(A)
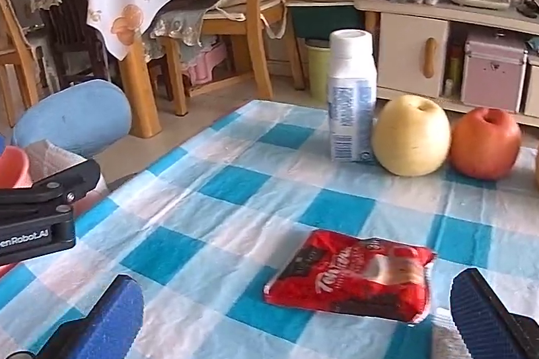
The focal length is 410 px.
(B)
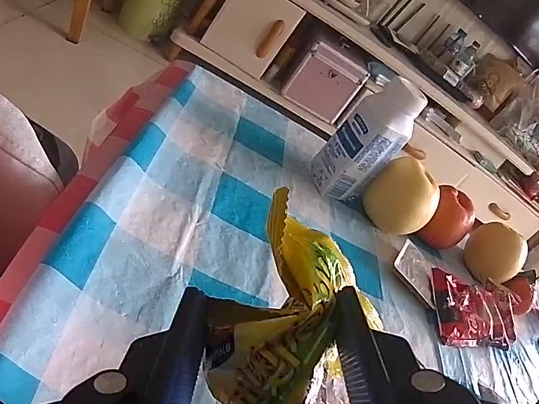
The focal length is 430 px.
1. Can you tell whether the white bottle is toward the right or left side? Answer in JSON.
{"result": "right"}
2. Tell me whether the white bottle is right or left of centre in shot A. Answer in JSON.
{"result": "right"}
